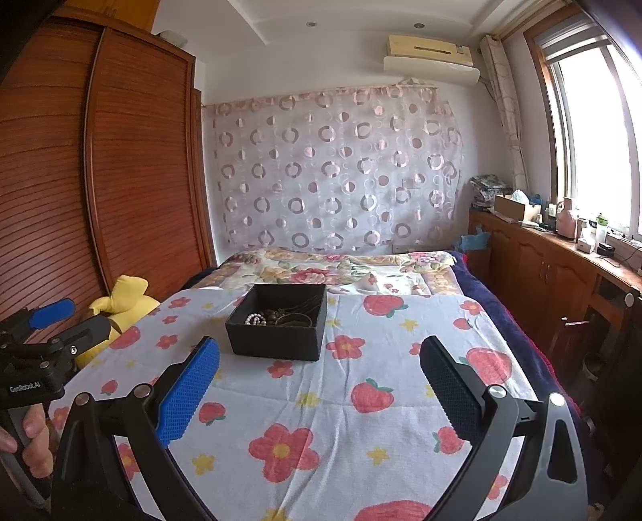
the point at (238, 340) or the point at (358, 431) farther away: the point at (238, 340)
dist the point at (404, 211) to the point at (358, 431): 2.08 m
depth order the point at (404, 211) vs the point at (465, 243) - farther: the point at (404, 211)
